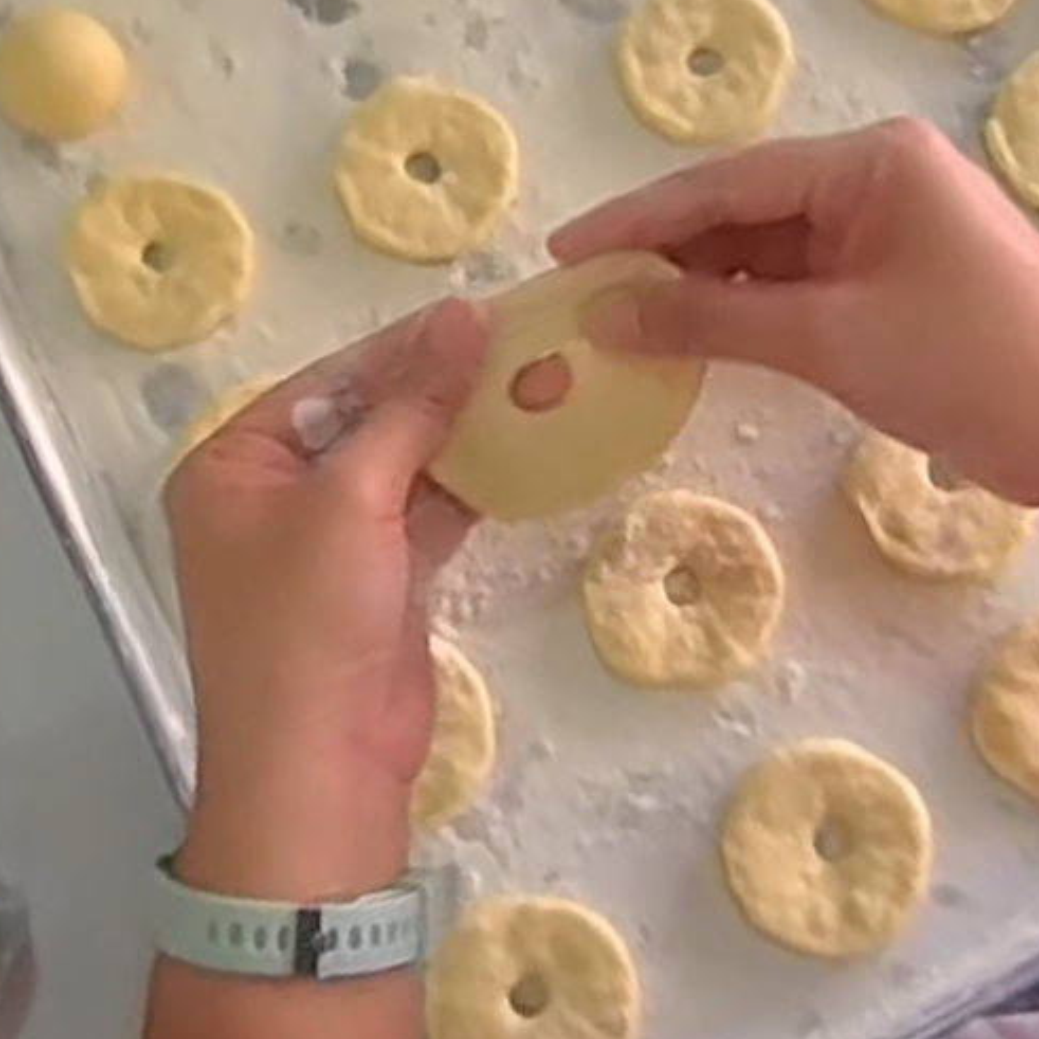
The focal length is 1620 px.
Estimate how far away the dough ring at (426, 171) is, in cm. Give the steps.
Edge pixels: (425, 79), (425, 265)
Real size ≈ 6.2 cm
Size in the image = 265 − 79 = 186 px
Depth = focal length × real size ÷ size in the image = 1620 × 6.2 ÷ 186 = 54.0 cm
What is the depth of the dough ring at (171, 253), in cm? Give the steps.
Edge pixels: (65, 263), (256, 263)
Real size ≈ 6.2 cm
Size in the image = 256 − 65 = 191 px
Depth = focal length × real size ÷ size in the image = 1620 × 6.2 ÷ 191 = 52.6 cm
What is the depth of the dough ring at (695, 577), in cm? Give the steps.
Edge pixels: (581, 586), (787, 586)
Real size ≈ 6.3 cm
Size in the image = 787 − 581 = 206 px
Depth = focal length × real size ÷ size in the image = 1620 × 6.3 ÷ 206 = 49.5 cm
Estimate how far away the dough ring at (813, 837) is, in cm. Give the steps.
Edge pixels: (825, 739), (825, 961)
Real size ≈ 6.5 cm
Size in the image = 961 − 739 = 222 px
Depth = focal length × real size ÷ size in the image = 1620 × 6.5 ÷ 222 = 47.4 cm
